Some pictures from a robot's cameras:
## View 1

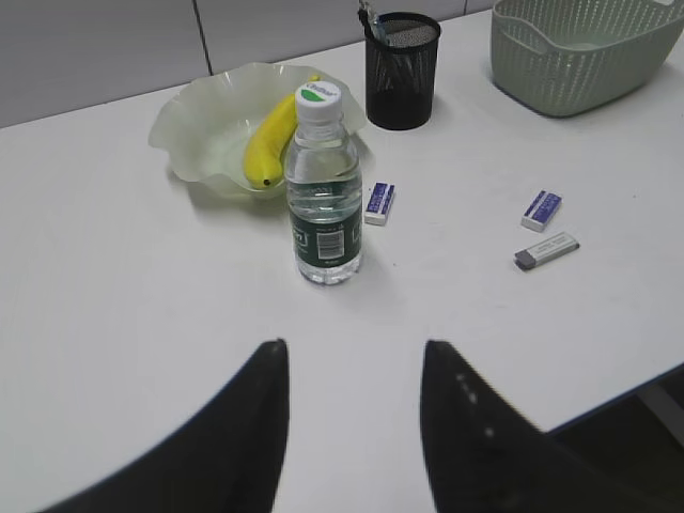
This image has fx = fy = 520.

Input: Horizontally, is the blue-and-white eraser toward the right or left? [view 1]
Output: right
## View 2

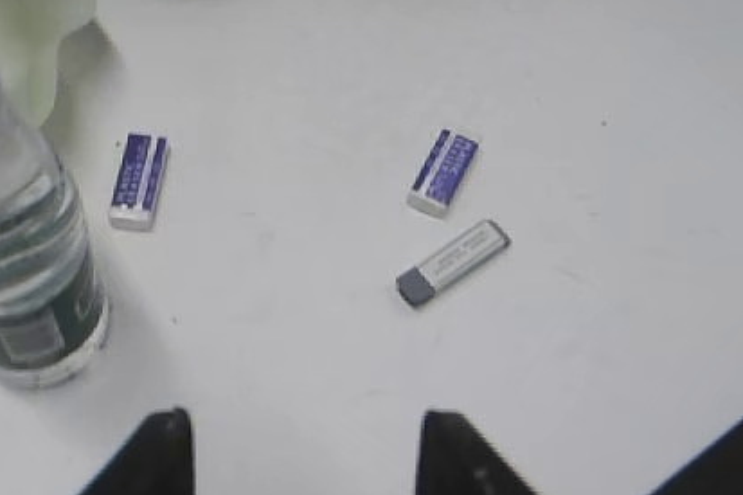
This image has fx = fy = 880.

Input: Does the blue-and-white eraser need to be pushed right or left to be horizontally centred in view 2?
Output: right
